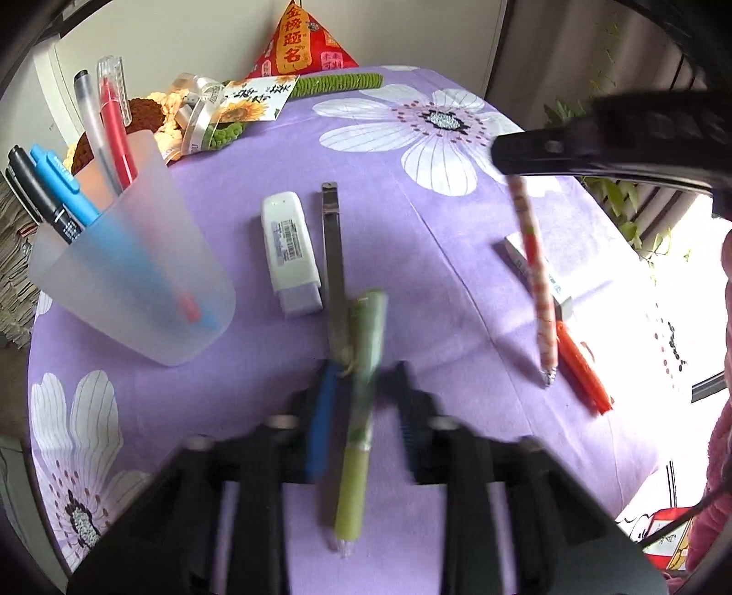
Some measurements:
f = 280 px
deeper object, the frosted cup at pixel (133, 275) vs the green pen at pixel (362, 403): The green pen
camera depth of the orange pen at pixel (583, 366): 11.8 centimeters
range the worktop at pixel (435, 256) to the orange pen at pixel (583, 366): 11.0 centimeters
the metal knife at pixel (333, 247) depth value: 15.4 centimeters
distance camera to the worktop at pixel (435, 256): 15.9 centimeters
